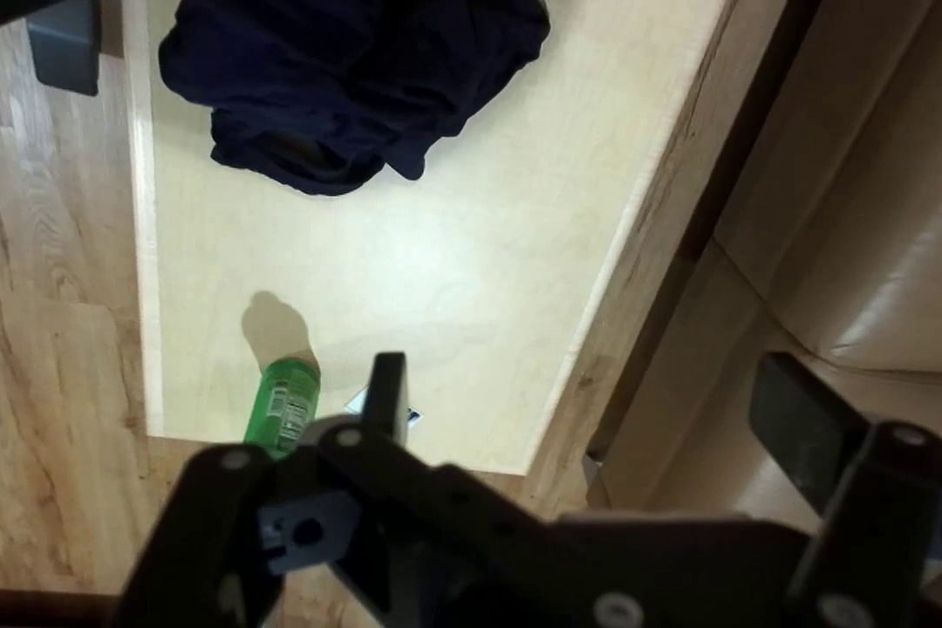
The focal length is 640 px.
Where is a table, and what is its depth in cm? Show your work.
Position in the image: (426, 253)
Endpoints: (153, 231), (623, 237)
Apparent size = √((623 − 153)² + (237 − 231)²) = 470 px
Actual size ≈ 48.4 cm
Depth = focal length × actual size ÷ apparent size = 640 × 48.4 ÷ 470 = 65.9 cm
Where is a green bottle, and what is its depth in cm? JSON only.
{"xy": [284, 405], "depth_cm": 68.0}
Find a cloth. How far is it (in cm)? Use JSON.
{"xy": [356, 78], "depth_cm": 44.2}
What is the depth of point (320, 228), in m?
0.654
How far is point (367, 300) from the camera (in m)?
0.709
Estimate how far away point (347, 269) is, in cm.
68.3
